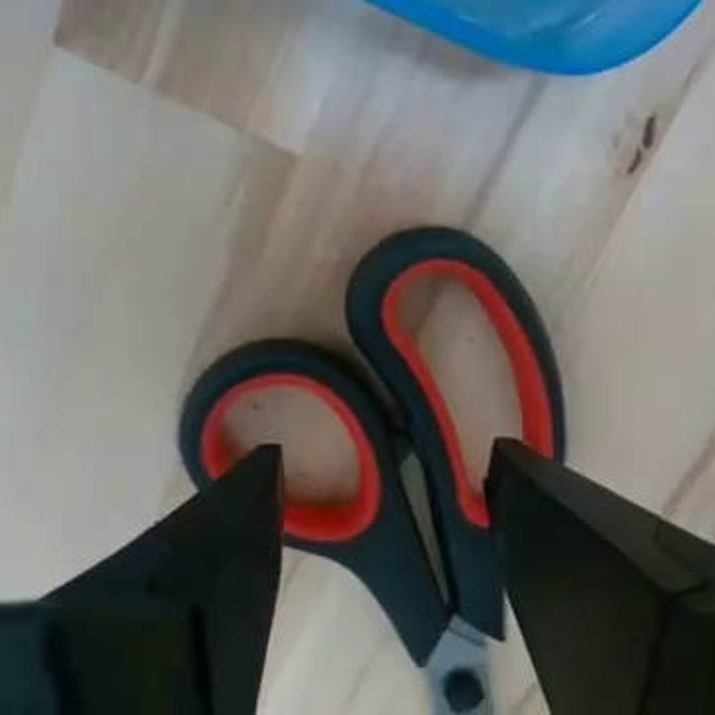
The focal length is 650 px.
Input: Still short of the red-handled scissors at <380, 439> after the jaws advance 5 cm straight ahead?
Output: no
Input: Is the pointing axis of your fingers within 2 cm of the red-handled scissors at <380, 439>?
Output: yes
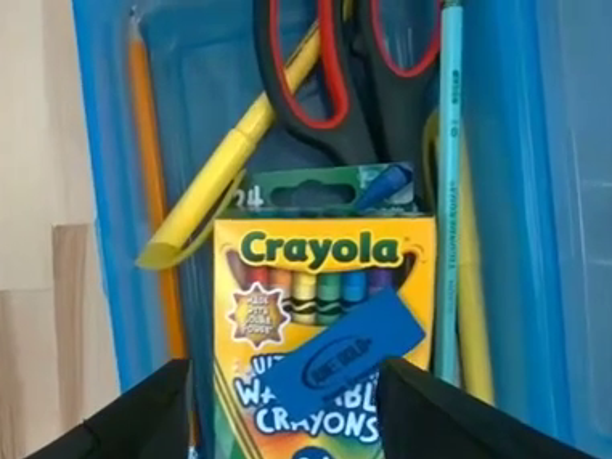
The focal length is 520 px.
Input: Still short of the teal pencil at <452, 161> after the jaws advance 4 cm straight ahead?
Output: yes
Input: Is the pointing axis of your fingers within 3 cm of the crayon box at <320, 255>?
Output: yes
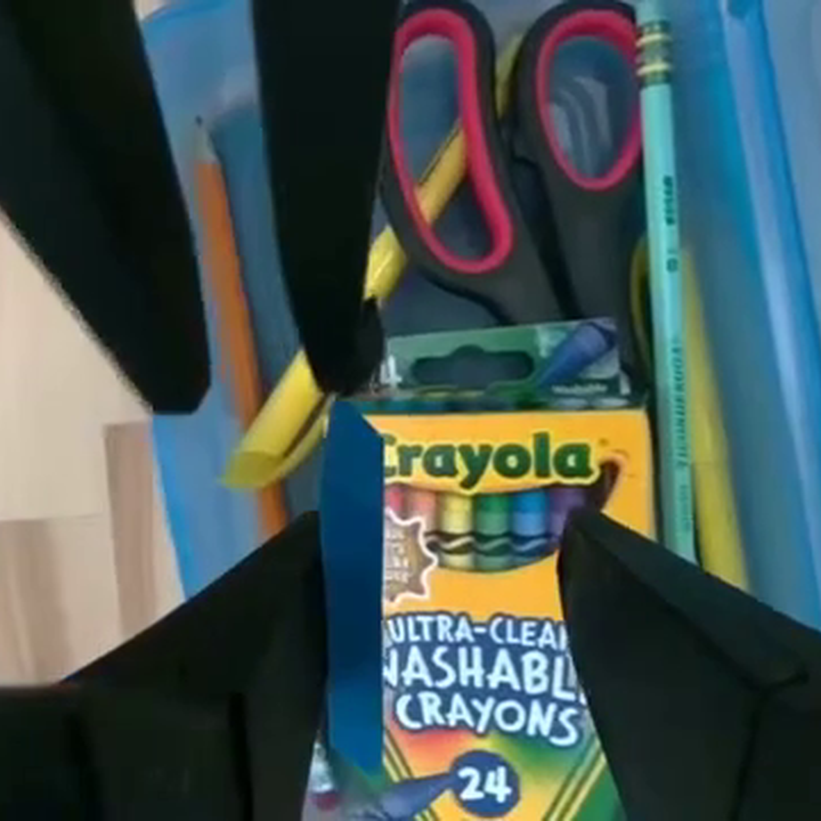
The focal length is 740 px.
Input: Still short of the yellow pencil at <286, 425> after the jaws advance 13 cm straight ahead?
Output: no
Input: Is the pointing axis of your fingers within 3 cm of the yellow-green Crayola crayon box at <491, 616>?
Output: no
